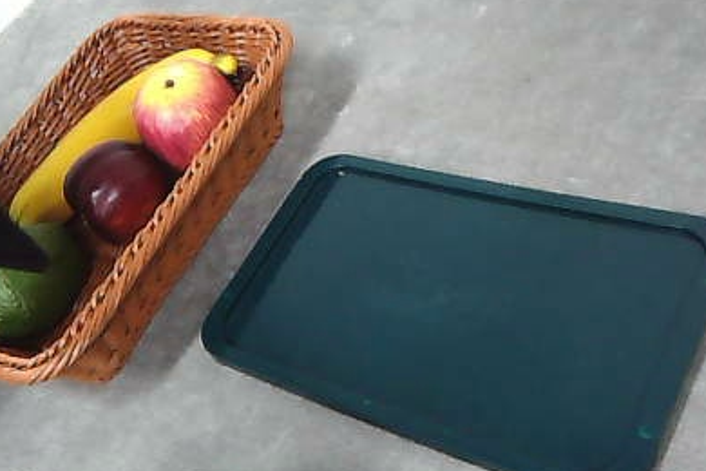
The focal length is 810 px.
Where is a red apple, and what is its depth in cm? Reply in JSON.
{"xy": [183, 107], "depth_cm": 52.2}
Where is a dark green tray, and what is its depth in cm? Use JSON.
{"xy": [475, 325], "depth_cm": 43.3}
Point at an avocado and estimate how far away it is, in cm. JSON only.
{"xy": [20, 297], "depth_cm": 49.7}
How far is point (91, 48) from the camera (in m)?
0.630
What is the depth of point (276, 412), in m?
0.451
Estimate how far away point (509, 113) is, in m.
0.517
